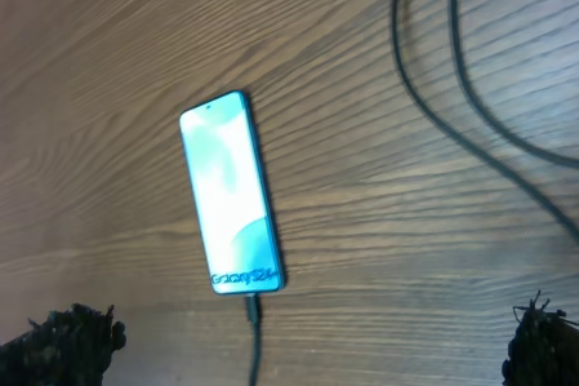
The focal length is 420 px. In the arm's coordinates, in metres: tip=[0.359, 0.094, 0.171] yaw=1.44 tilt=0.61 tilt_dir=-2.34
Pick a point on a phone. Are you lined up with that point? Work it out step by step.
Phone: pixel (222, 152)
Where the gripper would land if lowered straight down: (463, 213)
Gap right in the picture ≈ -0.186 m
Gap up in the picture ≈ 0.034 m
Picture right, in the arm's axes = (cos(yaw), sin(yaw)) = (cos(1.44), sin(1.44)) = (0.130, 0.991)
Picture up, in the arm's axes = (-sin(yaw), cos(yaw)) = (-0.991, 0.130)
Move = gap right × picture right + gap up × picture up = -0.186 × (0.130, 0.991) + 0.034 × (-0.991, 0.130) = (-0.058, -0.180) m
Goal = tip + move = (0.359, 0.094) + (-0.058, -0.180) = (0.301, -0.086) m
Length of the move = √((-0.058)² + (-0.180)²) = 0.189 m
Lined up (within 0.02 m)? 0.189 ≥ 0.02, so no
